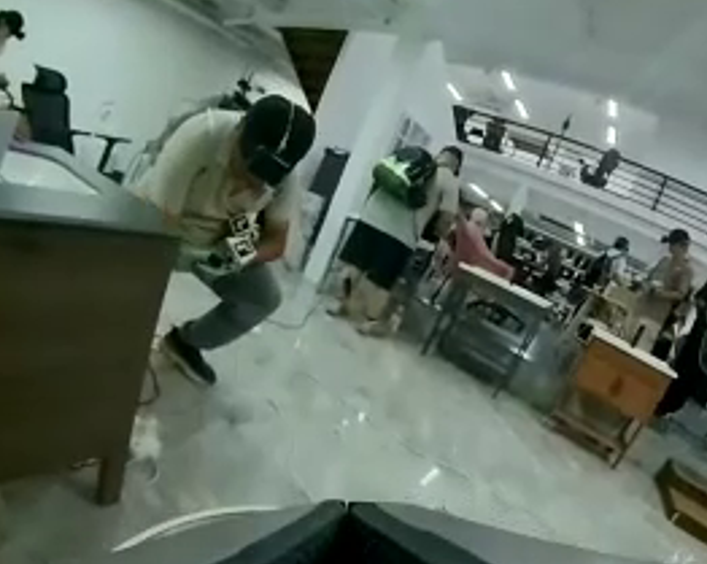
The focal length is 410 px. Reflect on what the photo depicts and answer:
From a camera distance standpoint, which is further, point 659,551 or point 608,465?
point 608,465

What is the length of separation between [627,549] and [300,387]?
179.7cm

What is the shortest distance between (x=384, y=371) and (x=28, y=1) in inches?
203.27

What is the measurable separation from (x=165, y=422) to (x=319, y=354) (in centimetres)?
118.8

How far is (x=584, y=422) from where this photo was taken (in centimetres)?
265.3

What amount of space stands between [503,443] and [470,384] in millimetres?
766

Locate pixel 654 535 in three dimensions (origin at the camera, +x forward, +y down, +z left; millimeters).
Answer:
(1713, 1372, -1668)

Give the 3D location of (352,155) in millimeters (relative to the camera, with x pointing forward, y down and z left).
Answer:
(3793, -1208, 10)

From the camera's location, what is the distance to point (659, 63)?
8.496 ft

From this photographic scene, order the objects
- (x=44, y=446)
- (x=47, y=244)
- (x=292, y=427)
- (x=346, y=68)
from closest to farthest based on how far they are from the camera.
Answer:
1. (x=47, y=244)
2. (x=44, y=446)
3. (x=292, y=427)
4. (x=346, y=68)

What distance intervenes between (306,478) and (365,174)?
299.5 cm

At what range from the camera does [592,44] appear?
9.331ft

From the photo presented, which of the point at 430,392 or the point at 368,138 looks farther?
the point at 368,138

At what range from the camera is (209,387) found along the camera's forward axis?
158.3 centimetres

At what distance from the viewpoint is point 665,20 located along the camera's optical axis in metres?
2.109

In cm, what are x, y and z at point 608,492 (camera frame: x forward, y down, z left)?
(202.8, 123.6, -152.7)

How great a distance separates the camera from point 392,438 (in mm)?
1794

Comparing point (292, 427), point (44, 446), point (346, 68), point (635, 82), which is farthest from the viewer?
point (346, 68)

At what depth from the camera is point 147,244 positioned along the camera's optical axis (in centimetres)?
69.4

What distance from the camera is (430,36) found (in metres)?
3.545

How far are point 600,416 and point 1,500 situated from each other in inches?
133.11

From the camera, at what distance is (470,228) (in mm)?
3658

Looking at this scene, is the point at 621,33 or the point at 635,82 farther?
the point at 635,82
